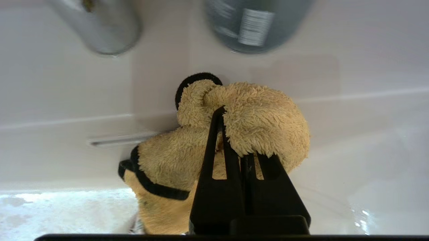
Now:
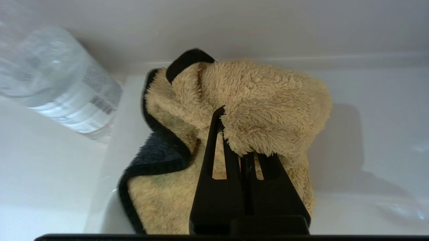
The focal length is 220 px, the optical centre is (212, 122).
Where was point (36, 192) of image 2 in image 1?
out of view
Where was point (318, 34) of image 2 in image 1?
out of view
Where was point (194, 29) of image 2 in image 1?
out of view
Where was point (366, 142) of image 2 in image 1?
[11, 101]
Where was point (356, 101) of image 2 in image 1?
[19, 65]
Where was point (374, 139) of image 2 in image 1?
[19, 97]
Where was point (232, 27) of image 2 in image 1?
out of view
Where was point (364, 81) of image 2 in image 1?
[33, 45]
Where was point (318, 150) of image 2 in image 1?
out of view
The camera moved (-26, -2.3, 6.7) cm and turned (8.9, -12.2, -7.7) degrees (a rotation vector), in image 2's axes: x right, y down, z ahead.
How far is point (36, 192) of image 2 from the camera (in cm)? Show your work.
Match in image 1: out of view, so can't triangulate
Estimated depth ≈ 25.7 cm
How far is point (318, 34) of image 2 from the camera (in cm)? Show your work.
Match in image 1: out of view, so can't triangulate
Estimated depth ≈ 18.5 cm
